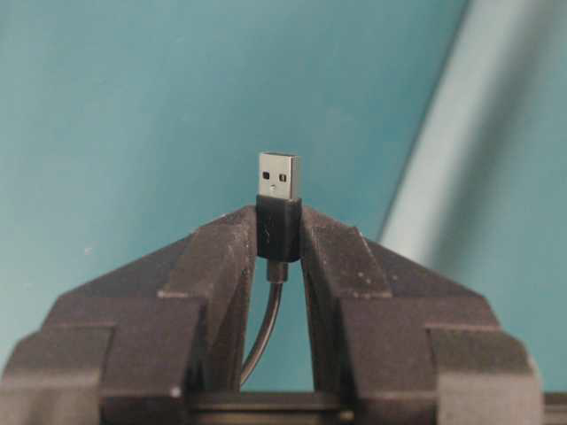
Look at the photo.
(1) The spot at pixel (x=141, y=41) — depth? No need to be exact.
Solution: 0.25 m
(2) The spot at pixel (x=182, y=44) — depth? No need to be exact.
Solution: 0.26 m
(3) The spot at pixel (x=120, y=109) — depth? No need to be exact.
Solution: 0.25 m
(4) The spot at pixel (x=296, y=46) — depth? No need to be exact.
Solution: 0.28 m
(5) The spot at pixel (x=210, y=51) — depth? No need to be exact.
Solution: 0.27 m
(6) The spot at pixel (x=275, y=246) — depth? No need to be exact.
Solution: 0.16 m
